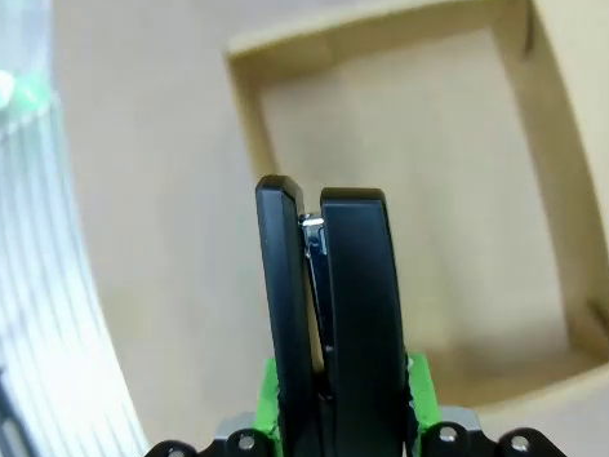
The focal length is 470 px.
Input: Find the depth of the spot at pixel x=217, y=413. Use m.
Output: 0.341
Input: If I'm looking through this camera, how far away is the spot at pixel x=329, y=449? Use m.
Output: 0.126
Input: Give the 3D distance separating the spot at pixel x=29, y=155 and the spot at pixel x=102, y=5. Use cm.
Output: 25.6
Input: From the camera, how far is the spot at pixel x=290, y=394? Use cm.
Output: 12.1
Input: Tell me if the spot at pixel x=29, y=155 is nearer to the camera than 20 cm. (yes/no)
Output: no
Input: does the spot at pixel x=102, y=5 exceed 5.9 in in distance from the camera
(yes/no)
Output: yes
